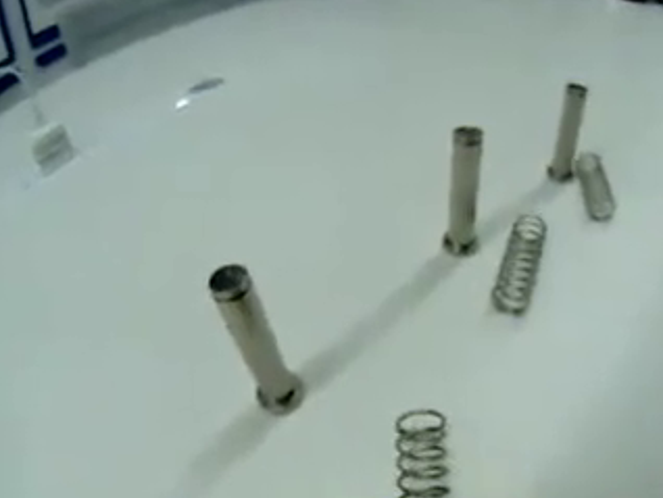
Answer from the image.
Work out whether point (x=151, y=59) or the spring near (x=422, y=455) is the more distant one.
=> point (x=151, y=59)
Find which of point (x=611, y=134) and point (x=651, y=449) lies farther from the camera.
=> point (x=611, y=134)
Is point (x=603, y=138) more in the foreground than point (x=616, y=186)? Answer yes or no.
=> no
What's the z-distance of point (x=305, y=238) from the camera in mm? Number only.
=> 213
